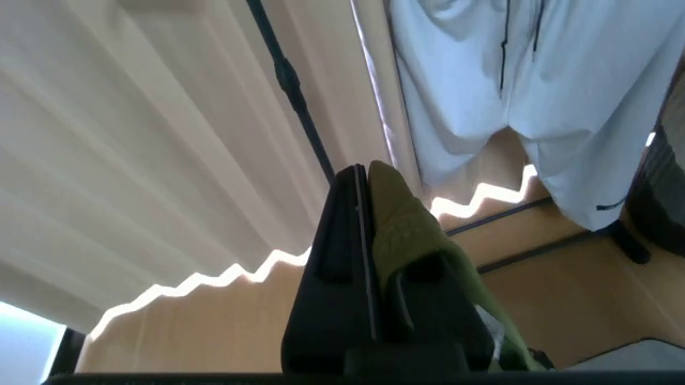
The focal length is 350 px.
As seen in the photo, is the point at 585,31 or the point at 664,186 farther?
the point at 664,186

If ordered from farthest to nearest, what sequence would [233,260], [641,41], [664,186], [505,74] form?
[233,260] > [664,186] > [505,74] > [641,41]

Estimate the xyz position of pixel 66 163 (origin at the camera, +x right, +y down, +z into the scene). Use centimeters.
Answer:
(-69.9, -7.3, 88.8)

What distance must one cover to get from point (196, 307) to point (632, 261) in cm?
151.8

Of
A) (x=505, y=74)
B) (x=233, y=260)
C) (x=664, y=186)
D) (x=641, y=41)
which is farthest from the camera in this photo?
(x=233, y=260)

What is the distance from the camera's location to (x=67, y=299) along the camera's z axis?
1.361 metres

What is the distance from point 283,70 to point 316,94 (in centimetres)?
29.7

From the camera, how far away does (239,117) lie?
896 mm

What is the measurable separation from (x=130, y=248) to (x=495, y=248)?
4.053 ft

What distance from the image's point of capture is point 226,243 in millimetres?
1249

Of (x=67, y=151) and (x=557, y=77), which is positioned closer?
(x=557, y=77)

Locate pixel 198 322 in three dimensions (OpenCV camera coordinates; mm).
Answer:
(-558, 517, 1373)

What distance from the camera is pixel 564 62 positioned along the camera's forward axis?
616mm

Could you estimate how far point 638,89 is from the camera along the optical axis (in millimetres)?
587

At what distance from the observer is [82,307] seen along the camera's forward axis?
142.0 centimetres

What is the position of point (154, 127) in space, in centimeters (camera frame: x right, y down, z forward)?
(-46.2, -16.0, 86.9)

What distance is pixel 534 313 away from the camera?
102.1cm

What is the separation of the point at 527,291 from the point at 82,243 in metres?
1.412

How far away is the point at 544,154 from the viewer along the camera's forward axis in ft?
2.560

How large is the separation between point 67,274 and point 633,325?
1785 mm

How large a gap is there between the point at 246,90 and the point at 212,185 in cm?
33.1

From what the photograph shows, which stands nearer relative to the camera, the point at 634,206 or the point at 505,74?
the point at 505,74

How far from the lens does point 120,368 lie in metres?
1.348
